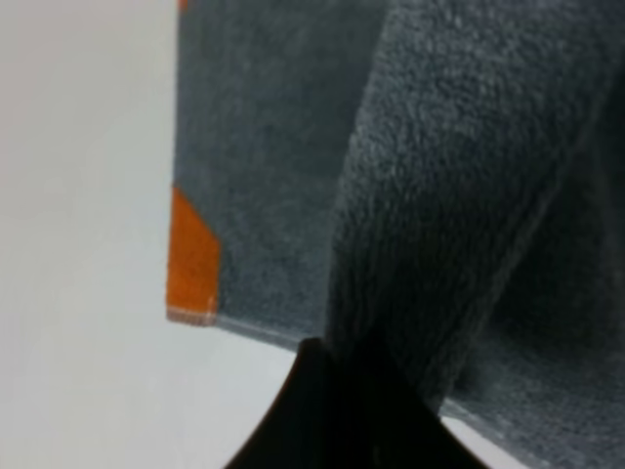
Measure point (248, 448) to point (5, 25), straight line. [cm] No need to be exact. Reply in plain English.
The direct distance between point (248, 448) and point (5, 25) works out to 26 centimeters.
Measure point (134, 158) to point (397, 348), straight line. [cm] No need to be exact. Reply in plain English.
The direct distance between point (134, 158) and point (397, 348) works out to 17 centimeters.
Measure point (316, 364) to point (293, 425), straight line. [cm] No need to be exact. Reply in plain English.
The direct distance between point (316, 364) and point (293, 425) works out to 2 centimeters.
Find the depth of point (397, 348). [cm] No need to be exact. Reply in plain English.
The camera sees point (397, 348) at a depth of 12 centimeters.
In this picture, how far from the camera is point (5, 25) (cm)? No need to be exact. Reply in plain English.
Point (5, 25) lies at roughly 27 centimeters from the camera.
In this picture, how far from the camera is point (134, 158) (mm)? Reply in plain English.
The camera is separated from point (134, 158) by 251 millimeters.
